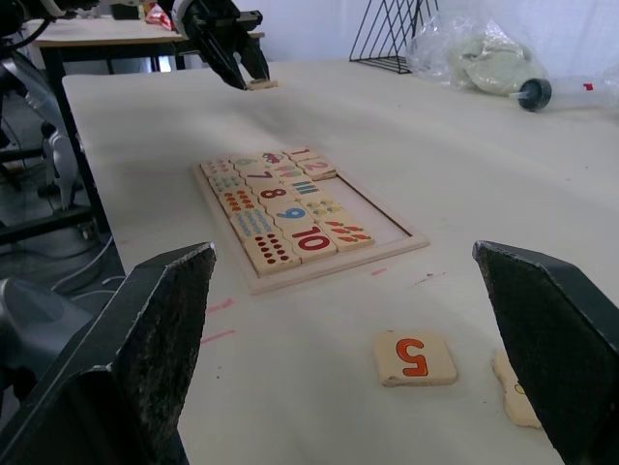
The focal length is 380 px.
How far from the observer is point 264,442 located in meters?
0.145

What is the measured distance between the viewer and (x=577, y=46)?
699 millimetres

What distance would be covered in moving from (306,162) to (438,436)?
0.889ft

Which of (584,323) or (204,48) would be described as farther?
(204,48)

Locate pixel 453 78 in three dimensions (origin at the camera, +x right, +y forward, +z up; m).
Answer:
(0.255, 0.662, 0.267)

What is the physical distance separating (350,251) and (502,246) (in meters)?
0.162

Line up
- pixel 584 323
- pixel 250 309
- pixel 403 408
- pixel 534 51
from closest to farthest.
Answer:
pixel 584 323 → pixel 403 408 → pixel 250 309 → pixel 534 51

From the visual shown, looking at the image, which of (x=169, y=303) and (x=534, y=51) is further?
(x=534, y=51)

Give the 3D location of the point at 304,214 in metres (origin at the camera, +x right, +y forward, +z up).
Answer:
(-0.003, 0.285, 0.012)

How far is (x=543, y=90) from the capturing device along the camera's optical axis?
516mm

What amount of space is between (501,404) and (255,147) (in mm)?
330

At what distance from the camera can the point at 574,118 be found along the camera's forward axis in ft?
1.710

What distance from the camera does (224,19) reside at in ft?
1.256

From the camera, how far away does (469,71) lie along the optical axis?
2.083ft

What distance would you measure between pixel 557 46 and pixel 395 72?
1.026ft

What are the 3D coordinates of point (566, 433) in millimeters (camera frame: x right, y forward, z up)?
(47, 68, -37)

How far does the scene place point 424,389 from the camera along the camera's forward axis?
0.165m

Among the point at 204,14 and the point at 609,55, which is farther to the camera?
the point at 609,55

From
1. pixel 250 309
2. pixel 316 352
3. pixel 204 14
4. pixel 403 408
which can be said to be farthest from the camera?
pixel 204 14

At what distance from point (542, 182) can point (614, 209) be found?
0.196 ft

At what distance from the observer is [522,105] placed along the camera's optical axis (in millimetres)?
543

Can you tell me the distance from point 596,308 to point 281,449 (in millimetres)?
121

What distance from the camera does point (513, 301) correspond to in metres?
0.083
